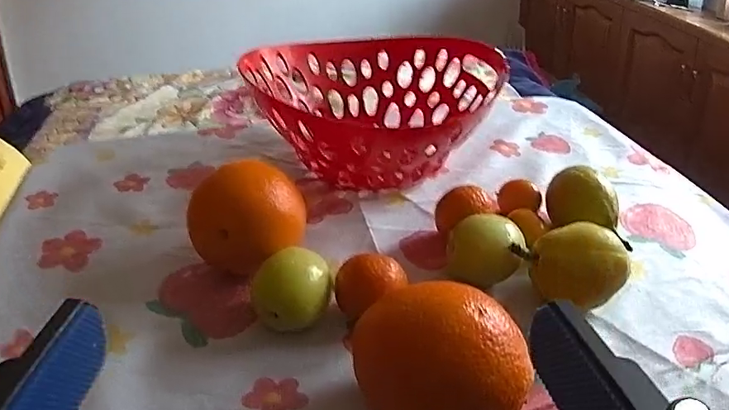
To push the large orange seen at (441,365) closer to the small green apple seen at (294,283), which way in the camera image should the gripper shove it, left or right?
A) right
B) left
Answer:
B) left
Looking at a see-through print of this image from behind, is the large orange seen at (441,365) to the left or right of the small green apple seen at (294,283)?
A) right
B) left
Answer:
B) left
